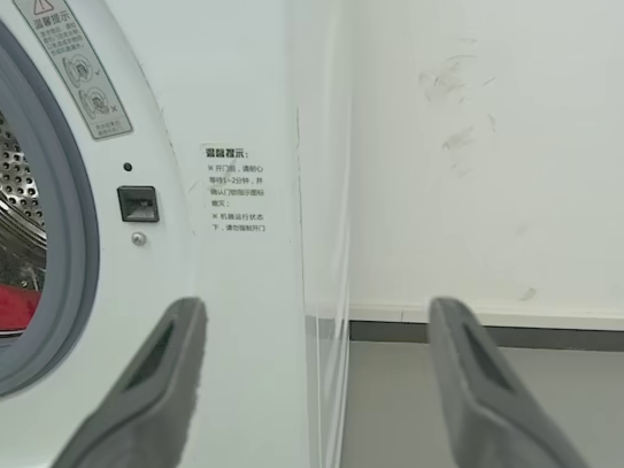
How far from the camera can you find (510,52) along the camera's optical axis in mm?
835

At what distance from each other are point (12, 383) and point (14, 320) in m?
0.17

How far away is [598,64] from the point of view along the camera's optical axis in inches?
32.37

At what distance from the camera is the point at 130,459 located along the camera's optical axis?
75 mm

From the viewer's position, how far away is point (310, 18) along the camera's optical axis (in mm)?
307

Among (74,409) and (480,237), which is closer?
(74,409)

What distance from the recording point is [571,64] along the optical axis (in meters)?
0.83

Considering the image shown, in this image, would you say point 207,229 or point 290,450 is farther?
point 290,450

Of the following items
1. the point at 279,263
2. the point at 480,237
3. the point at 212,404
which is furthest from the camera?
the point at 480,237

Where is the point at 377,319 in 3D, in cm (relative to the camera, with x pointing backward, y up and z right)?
(-102.7, -15.5, 11.9)

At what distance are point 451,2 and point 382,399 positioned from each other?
60.1cm

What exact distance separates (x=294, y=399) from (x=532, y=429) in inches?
11.72

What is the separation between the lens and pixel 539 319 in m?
0.97

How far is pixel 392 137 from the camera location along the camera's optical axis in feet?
2.97

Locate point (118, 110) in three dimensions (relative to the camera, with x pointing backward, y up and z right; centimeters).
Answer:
(-32.0, 6.8, -10.7)

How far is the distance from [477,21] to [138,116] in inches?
25.50

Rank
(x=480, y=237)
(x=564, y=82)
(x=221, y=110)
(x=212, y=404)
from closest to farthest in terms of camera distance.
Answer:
(x=221, y=110)
(x=212, y=404)
(x=564, y=82)
(x=480, y=237)

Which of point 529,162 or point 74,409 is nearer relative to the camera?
point 74,409

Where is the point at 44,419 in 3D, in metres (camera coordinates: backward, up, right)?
(-0.426, -0.143, -0.208)

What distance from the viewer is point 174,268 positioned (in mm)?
353

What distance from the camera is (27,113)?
0.33m

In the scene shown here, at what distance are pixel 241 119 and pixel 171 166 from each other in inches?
2.31

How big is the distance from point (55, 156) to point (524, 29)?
0.70 m
